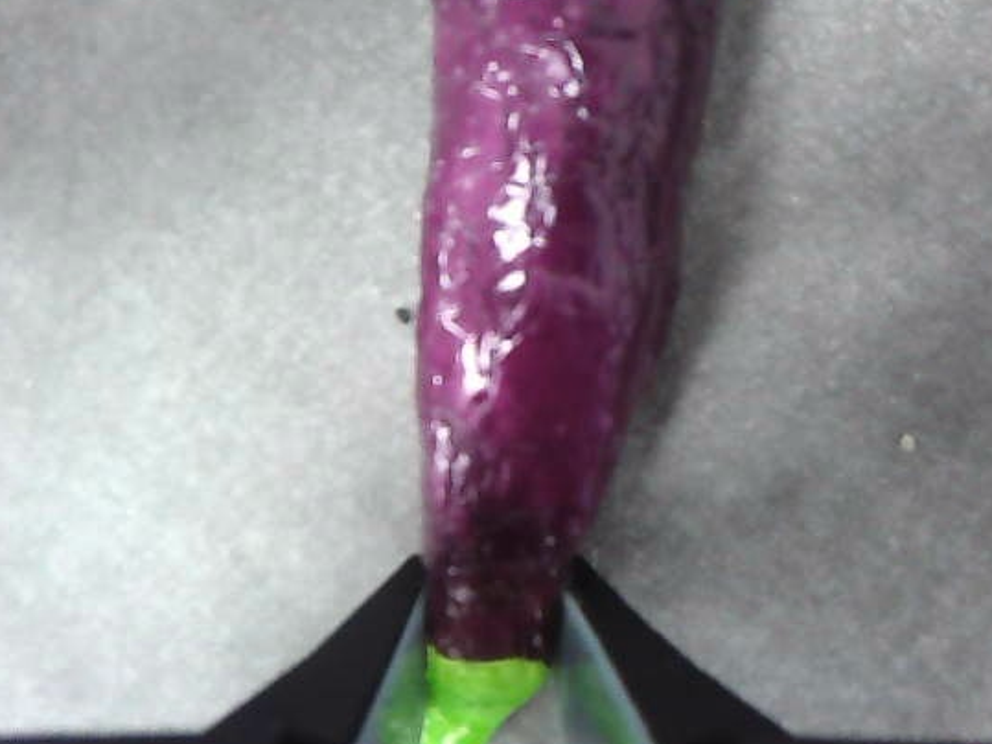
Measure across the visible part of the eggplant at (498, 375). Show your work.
Actual size ≈ 3.1 cm
Opposite edges: (416, 372), (645, 382)
Size in the image = √((645 - 416)² + (382 - 372)²) = 229 px
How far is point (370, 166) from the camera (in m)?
0.14
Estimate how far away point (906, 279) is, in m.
0.12
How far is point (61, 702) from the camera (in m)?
0.15
